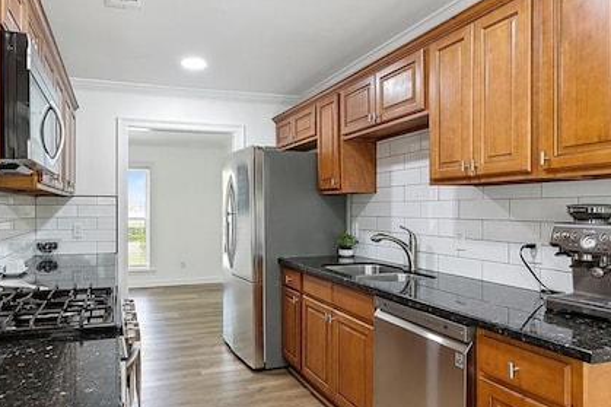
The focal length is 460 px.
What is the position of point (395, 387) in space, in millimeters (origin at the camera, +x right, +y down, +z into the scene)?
(427, 886, 2235)

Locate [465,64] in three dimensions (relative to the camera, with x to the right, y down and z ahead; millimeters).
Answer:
(753, -658, 2276)

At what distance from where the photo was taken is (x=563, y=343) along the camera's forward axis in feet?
4.91

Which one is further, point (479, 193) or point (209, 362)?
point (209, 362)

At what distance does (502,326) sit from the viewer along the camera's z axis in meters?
1.70

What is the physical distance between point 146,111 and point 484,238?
3.08 metres

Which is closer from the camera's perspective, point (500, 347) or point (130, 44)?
point (500, 347)

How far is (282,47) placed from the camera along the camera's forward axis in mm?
3278

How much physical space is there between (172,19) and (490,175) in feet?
6.55

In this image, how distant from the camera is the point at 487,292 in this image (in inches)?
90.5

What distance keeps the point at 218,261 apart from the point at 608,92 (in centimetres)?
688

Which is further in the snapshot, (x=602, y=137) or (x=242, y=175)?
(x=242, y=175)

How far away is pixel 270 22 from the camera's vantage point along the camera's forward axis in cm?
283

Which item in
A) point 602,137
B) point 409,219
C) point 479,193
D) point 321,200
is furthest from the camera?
point 321,200

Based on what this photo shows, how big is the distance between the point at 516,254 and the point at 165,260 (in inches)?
246

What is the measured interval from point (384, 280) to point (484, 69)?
4.41 ft

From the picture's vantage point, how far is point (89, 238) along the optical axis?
389cm

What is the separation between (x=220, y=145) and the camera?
7645 mm

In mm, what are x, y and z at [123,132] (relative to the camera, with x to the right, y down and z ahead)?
(-1678, -654, 4063)

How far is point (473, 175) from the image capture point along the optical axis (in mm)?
2250

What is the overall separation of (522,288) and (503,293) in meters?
0.18

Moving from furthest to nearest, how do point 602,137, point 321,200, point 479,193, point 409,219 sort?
point 321,200, point 409,219, point 479,193, point 602,137

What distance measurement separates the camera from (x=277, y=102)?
15.3 feet
